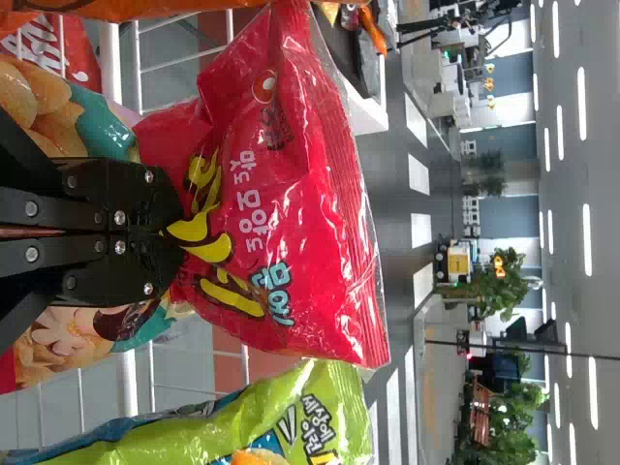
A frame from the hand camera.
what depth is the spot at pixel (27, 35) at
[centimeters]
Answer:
21.9 cm
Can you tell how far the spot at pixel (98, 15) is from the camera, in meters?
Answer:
0.187 m
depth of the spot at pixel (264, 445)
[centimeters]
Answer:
19.0 cm
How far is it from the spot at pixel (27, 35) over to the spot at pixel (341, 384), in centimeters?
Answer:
27.0 cm
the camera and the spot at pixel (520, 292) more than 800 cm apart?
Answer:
No
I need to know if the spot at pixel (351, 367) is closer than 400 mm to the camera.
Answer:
Yes
